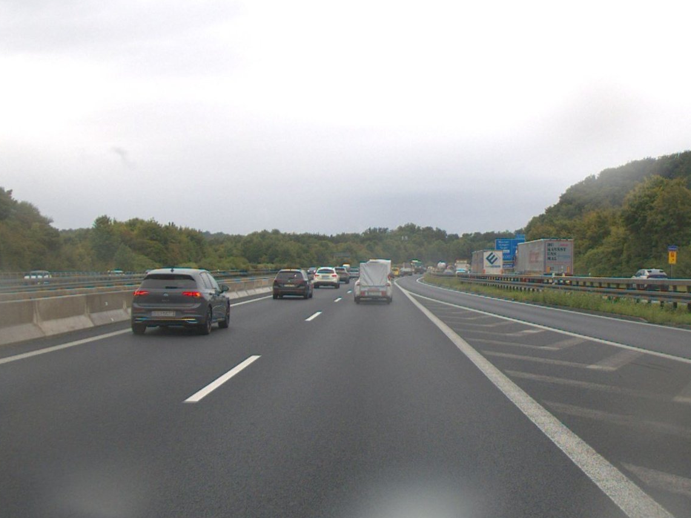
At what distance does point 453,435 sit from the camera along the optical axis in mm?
8974

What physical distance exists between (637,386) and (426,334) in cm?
1046

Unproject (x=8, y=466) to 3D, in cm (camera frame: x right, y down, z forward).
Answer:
(-259, 153, 770)

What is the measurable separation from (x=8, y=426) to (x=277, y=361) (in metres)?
7.06

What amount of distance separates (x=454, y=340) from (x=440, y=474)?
14.1 metres

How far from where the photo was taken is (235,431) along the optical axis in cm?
931

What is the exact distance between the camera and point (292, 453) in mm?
8116

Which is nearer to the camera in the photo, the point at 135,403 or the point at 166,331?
the point at 135,403

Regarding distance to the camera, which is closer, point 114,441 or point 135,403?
point 114,441

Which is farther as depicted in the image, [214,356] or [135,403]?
[214,356]

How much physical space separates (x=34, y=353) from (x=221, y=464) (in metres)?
11.0

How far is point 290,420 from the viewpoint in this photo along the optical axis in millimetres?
9915

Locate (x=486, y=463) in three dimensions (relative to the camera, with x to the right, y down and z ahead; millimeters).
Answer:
(1124, 1552, 7734)

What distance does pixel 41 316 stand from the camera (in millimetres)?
20977

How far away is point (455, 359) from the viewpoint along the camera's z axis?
16.9 meters

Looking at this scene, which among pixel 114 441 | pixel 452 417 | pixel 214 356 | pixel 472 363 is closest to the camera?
pixel 114 441

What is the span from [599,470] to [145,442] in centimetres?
392

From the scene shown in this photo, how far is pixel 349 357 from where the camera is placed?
56.4 feet

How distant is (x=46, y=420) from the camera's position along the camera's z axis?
10.0 m

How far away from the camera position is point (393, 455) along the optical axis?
804 centimetres

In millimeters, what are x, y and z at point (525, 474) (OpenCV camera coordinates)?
(1349, 1539, 7245)

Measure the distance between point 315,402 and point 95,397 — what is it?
2633 millimetres

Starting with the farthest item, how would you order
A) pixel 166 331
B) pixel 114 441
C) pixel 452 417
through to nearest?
pixel 166 331
pixel 452 417
pixel 114 441
